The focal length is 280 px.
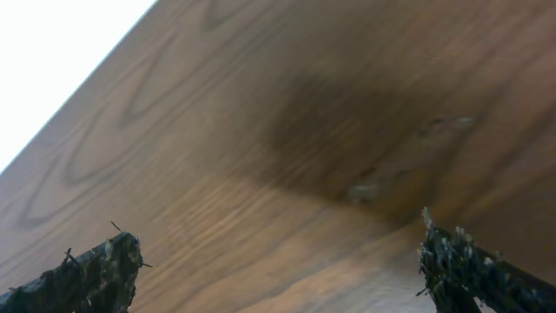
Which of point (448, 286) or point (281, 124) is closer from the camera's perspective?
point (448, 286)

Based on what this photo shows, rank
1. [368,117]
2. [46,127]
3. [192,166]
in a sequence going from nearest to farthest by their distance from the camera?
[368,117] < [192,166] < [46,127]

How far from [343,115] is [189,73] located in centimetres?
16.0

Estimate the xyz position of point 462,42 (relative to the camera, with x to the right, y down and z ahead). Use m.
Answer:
(0.115, -0.071, 0.176)

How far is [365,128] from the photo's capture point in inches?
7.48

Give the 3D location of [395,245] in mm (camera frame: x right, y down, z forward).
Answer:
(69, 52, 168)

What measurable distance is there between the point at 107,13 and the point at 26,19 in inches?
2.88

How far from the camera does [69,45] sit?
0.314 metres

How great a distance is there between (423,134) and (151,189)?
229 millimetres

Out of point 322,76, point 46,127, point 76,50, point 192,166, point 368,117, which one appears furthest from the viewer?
point 46,127

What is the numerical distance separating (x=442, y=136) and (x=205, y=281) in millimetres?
195

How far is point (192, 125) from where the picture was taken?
0.257 meters

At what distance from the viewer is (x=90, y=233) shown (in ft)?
0.938

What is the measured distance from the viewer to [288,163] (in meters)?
0.208

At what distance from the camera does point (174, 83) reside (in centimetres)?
28.0

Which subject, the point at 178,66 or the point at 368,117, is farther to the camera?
the point at 178,66

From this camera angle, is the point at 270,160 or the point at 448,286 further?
the point at 270,160

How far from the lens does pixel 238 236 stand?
0.700 ft

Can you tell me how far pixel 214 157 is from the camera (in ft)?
0.783

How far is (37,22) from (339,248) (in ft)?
1.184

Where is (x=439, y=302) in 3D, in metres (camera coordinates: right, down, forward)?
(0.049, 0.044, 0.086)

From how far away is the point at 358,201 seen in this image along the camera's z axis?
0.597 ft

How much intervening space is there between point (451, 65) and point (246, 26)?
6.67 inches
